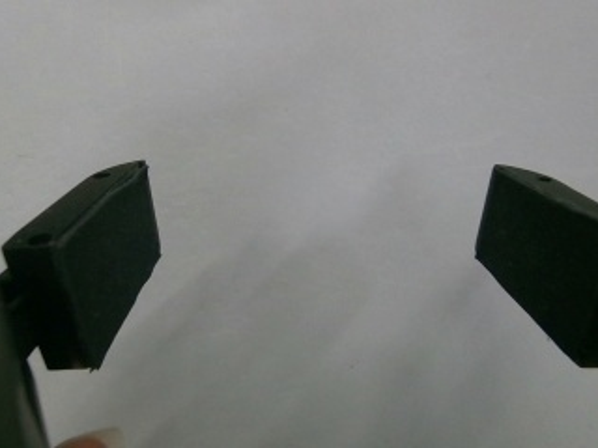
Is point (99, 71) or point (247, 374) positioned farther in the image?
point (99, 71)

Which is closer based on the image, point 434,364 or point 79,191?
point 79,191

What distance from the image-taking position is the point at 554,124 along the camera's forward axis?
15.2 cm

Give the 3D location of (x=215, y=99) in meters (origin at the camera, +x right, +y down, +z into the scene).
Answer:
(-0.031, -0.047, 0.151)

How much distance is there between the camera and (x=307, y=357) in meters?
0.12

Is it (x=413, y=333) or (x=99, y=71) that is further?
(x=99, y=71)

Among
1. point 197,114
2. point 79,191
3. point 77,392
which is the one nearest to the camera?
point 79,191

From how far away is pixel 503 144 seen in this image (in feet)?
0.49

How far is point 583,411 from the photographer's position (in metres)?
0.12

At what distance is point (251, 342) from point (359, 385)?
0.110ft

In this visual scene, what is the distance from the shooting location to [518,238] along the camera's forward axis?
0.09 m

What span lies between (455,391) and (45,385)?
116 mm

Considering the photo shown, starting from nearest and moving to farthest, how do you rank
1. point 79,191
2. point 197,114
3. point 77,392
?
point 79,191 < point 77,392 < point 197,114

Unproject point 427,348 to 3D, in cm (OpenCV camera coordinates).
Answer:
(3.8, 3.7, 12.1)

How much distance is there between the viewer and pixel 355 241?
132 mm

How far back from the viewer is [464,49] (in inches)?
6.45

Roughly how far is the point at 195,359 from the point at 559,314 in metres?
0.09

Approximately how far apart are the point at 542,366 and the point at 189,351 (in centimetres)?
10.4

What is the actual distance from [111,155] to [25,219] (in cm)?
3.4

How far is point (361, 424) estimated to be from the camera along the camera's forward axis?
112 millimetres

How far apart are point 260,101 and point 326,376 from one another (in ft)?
0.32

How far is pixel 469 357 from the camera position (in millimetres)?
120

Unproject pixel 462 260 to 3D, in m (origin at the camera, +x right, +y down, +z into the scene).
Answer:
(0.053, 0.012, 0.131)
